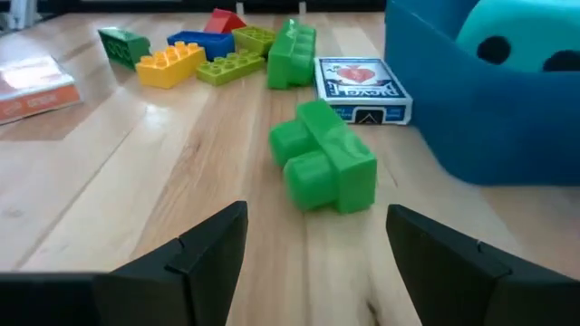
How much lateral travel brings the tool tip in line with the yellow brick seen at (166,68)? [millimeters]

Left: 119mm.

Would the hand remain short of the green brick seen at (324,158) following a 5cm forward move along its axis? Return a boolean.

False

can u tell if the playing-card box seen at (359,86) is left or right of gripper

Right.

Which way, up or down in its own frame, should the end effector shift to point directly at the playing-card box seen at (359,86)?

Up.

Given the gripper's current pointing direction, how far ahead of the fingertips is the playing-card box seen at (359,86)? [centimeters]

13cm.

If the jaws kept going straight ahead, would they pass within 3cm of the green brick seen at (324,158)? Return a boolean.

True

